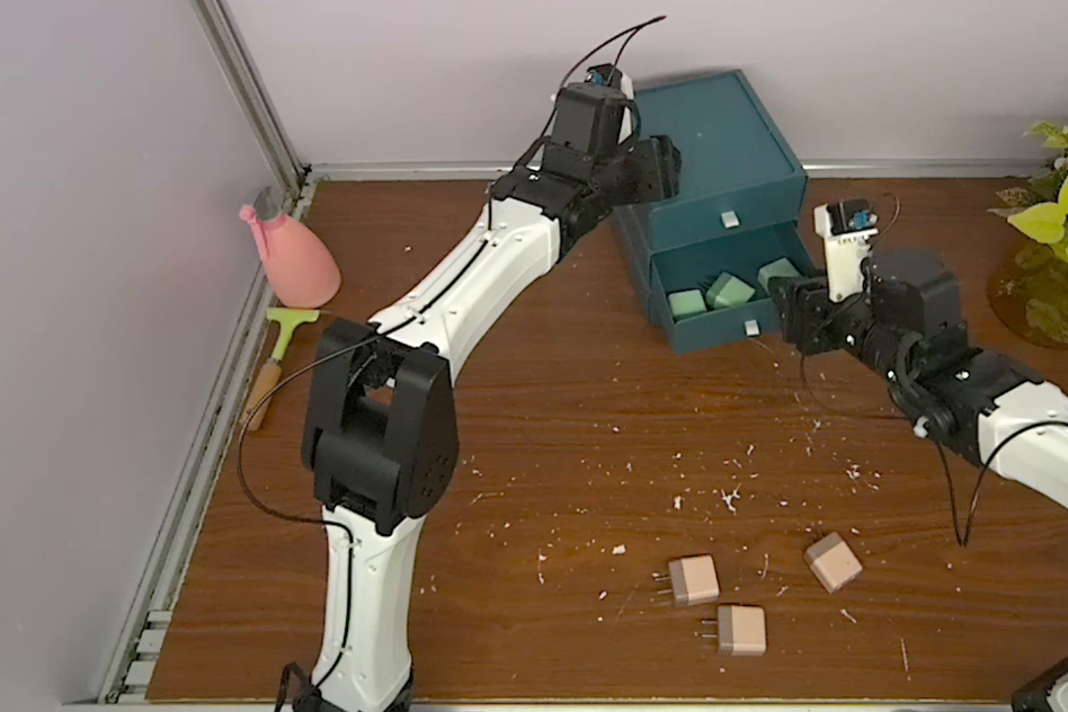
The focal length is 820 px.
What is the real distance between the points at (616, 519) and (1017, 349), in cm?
55.7
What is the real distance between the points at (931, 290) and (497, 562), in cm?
54.2
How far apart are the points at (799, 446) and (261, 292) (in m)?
0.769
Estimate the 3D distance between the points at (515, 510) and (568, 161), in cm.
41.4
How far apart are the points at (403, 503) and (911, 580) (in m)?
0.570
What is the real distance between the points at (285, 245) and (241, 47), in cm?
29.3
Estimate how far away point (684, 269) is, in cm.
96.6
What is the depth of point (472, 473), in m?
0.937
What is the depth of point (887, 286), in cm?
64.4
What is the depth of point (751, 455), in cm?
94.3
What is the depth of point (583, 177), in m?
0.740
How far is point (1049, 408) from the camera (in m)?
0.573
